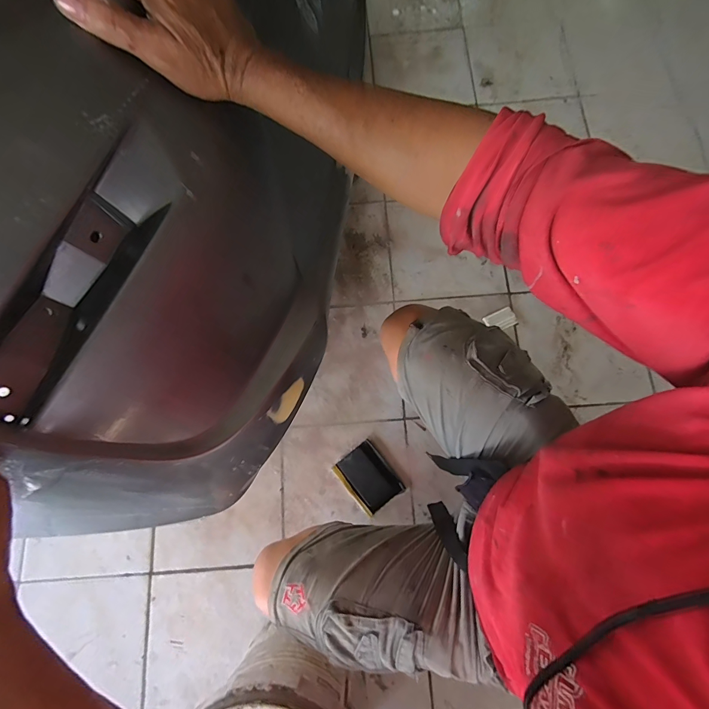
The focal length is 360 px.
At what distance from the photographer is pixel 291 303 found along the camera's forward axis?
0.454 meters

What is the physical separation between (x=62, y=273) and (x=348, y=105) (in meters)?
0.265

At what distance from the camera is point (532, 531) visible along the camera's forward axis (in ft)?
1.082

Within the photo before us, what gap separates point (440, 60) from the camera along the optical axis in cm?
102.9

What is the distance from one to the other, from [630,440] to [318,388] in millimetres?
681

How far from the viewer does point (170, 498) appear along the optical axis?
393 millimetres

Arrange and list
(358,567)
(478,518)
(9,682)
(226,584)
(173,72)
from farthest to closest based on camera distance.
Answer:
(226,584) → (358,567) → (478,518) → (173,72) → (9,682)

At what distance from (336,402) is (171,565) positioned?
0.515 metres

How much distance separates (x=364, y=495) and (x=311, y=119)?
725 millimetres

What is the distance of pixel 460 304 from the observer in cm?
91.1

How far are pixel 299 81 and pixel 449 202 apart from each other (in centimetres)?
15.7

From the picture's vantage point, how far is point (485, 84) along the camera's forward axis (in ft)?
3.348

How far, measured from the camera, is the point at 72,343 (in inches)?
12.06

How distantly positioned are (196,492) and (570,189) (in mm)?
457

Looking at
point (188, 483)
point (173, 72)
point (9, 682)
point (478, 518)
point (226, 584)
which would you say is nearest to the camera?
point (9, 682)

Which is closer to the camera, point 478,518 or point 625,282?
point 625,282

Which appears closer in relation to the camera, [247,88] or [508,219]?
[508,219]

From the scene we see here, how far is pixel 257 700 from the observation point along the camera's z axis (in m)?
0.476

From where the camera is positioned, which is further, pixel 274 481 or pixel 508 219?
pixel 274 481

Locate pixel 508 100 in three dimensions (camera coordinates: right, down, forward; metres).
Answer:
(0.450, -0.740, 1.029)

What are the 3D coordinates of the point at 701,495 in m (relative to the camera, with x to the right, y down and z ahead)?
(0.197, 0.080, 0.196)

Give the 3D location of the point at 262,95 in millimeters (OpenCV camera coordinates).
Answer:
(-77, -218, 303)

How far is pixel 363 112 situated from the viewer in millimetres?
281
